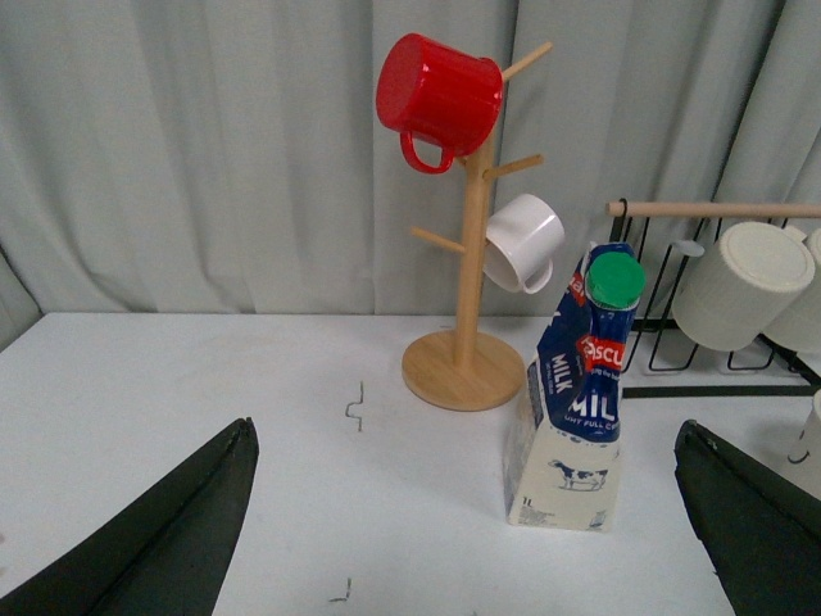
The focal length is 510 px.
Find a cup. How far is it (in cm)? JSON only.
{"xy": [526, 231], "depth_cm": 45.7}
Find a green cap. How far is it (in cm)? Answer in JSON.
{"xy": [613, 275], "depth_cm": 27.9}
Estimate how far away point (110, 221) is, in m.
0.539
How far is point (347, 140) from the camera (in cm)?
49.2
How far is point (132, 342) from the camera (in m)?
0.576
